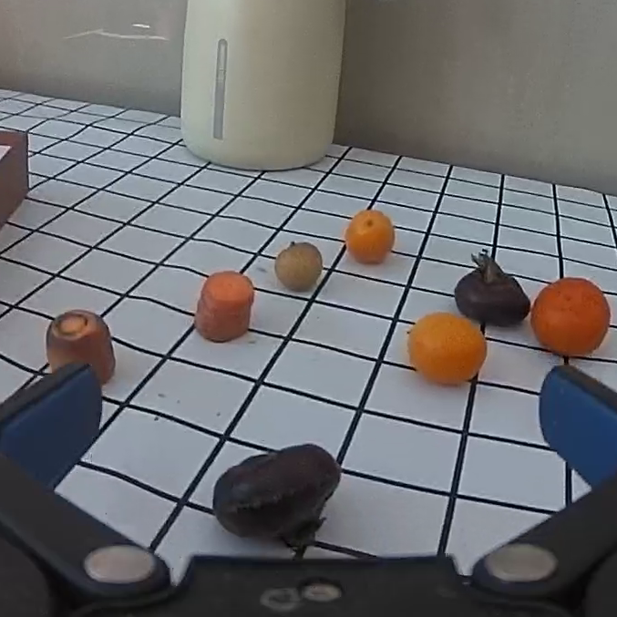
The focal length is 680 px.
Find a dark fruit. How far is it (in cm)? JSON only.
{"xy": [276, 493], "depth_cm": 20.5}
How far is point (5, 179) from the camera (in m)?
0.413
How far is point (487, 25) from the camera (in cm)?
59.3
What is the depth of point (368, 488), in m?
0.250
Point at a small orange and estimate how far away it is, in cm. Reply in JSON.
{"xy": [443, 345], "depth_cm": 30.4}
